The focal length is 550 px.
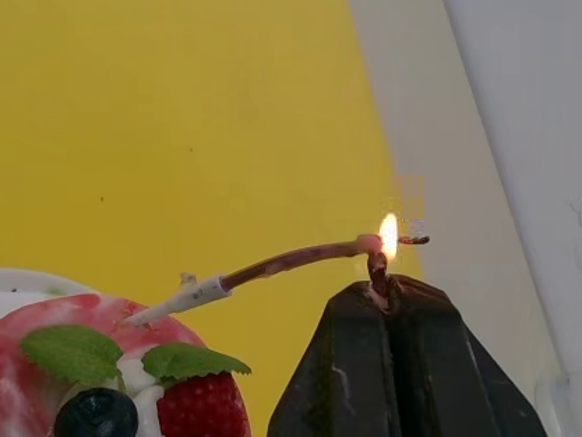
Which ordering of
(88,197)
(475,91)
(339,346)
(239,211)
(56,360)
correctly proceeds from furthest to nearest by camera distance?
(475,91) → (239,211) → (88,197) → (56,360) → (339,346)

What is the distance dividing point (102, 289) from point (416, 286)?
0.15 metres

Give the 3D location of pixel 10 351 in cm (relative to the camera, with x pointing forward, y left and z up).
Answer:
(11.5, 5.7, -2.7)

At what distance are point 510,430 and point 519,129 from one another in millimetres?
677

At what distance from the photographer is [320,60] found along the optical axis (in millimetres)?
400

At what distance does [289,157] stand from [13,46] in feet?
0.50

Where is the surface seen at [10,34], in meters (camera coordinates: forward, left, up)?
(0.222, 0.108, 0.071)

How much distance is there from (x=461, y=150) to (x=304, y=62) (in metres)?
0.27

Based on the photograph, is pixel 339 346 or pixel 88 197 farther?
pixel 88 197

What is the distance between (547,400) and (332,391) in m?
0.52

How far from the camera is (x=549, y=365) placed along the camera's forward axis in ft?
1.83

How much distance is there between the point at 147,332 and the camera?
133mm

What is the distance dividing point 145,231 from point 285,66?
0.17 meters

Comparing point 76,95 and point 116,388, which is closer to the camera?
point 116,388

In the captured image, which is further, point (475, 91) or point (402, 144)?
point (475, 91)

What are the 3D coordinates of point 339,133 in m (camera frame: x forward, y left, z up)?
(0.381, -0.034, 0.058)

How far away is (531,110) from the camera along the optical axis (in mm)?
666

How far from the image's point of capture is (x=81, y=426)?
104 mm

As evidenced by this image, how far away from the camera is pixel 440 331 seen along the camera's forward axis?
0.07 m

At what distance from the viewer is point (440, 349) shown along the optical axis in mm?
70

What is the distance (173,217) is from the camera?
24.4 cm

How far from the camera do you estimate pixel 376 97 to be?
0.47m

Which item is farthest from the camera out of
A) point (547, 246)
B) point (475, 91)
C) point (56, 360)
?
point (475, 91)
